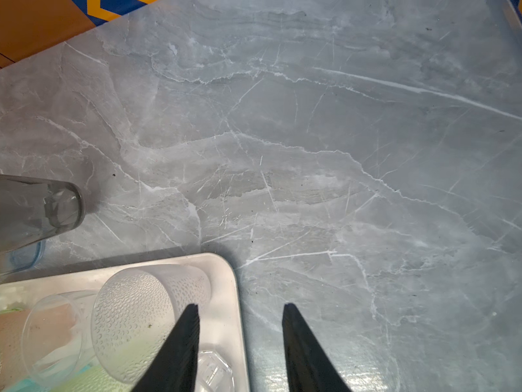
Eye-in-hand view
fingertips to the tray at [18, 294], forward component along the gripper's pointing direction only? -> about 16.3 centimeters
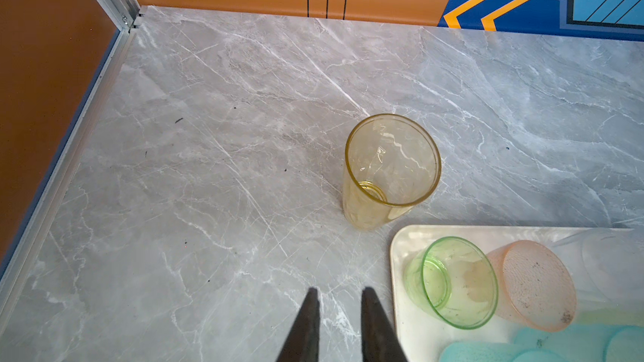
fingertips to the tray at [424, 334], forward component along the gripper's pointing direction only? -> about 10.7 centimeters
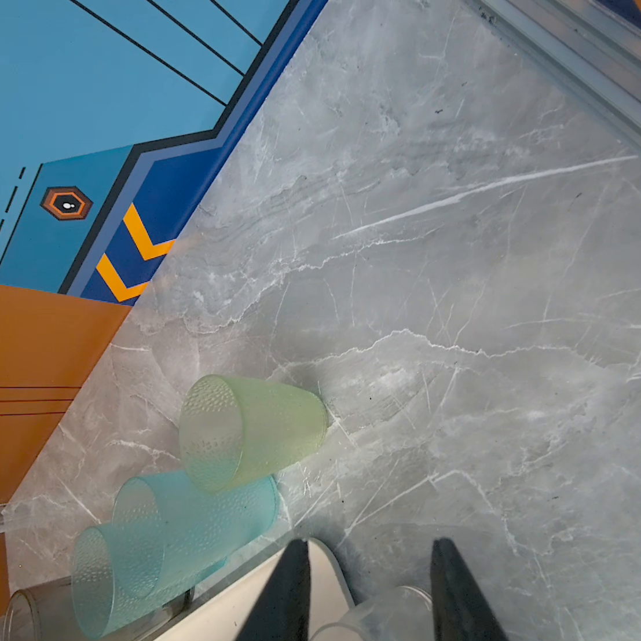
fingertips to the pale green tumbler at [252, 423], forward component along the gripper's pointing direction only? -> about 14.8 centimeters
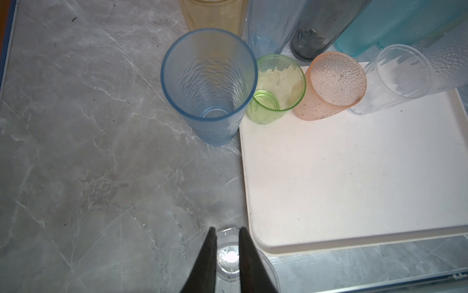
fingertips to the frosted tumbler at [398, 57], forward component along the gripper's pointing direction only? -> about 19.2 centimeters
